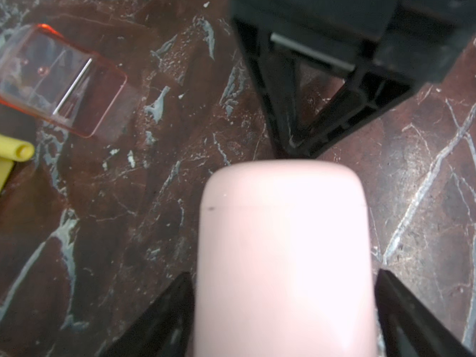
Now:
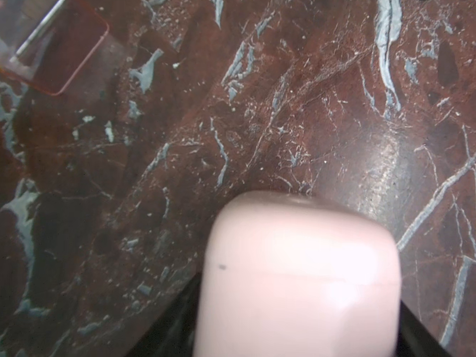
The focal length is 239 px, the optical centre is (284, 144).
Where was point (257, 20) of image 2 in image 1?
hidden
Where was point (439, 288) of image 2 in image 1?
[454, 260]
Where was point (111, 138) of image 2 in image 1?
[133, 165]
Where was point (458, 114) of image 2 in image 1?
[439, 90]
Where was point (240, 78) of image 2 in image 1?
[234, 96]
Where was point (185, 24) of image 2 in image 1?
[185, 63]
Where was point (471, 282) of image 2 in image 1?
out of view
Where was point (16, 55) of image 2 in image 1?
[57, 110]
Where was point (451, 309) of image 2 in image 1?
[472, 281]
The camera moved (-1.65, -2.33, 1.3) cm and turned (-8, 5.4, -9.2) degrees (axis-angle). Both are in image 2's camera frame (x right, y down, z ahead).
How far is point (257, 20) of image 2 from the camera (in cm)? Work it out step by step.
In image 1: hidden, so can't triangulate
Depth ~ 15.1 cm
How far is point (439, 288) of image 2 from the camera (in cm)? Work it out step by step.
In image 1: (454, 260)
Lens distortion: small, but non-square pixels can throw off triangulation
Depth ~ 14.0 cm
